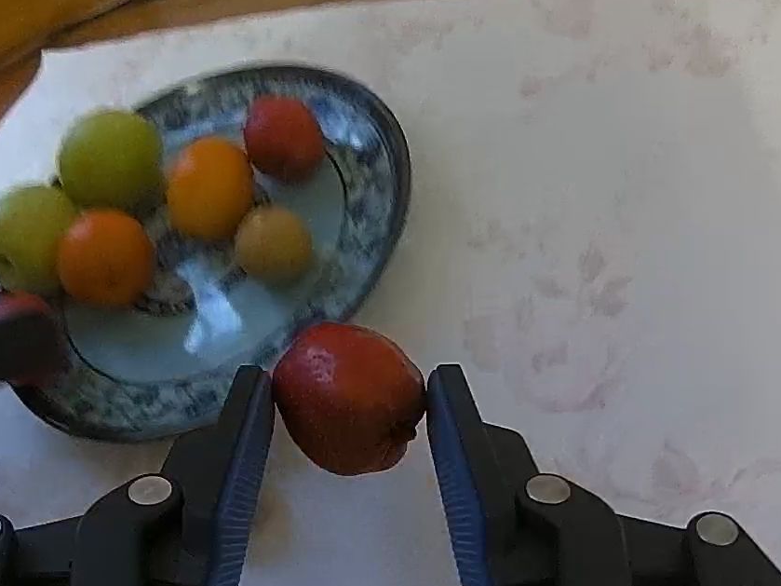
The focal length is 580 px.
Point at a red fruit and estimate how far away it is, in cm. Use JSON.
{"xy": [349, 397], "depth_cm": 11.2}
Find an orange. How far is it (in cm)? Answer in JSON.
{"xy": [209, 186], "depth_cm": 19.0}
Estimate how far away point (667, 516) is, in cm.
11.5
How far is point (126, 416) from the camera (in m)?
0.16
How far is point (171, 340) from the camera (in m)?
0.19
